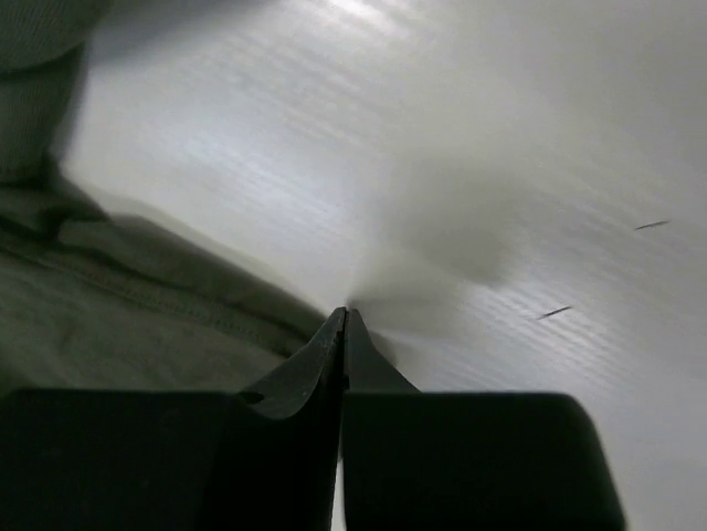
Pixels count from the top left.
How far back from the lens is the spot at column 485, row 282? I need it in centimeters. It's about 13.6 centimeters away.
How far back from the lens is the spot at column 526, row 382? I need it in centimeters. It's about 15.1 centimeters away.
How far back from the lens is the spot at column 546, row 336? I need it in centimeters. It's about 14.0 centimeters away.
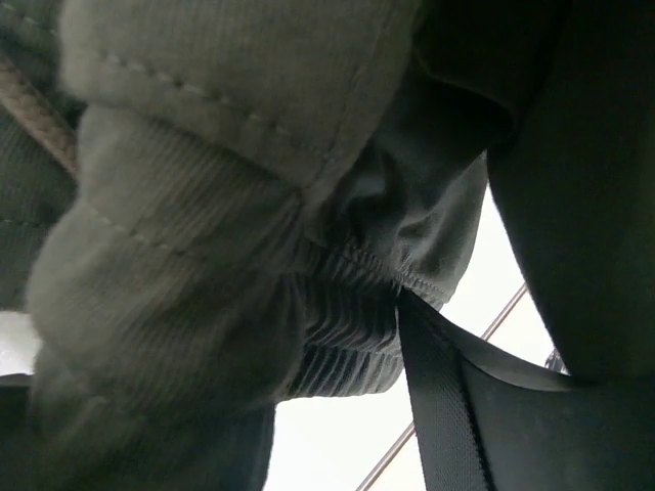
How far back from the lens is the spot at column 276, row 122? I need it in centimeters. It's about 6.2 centimeters away.
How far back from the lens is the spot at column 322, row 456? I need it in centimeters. It's about 29.0 centimeters away.
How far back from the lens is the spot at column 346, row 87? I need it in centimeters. It's about 6.5 centimeters away.
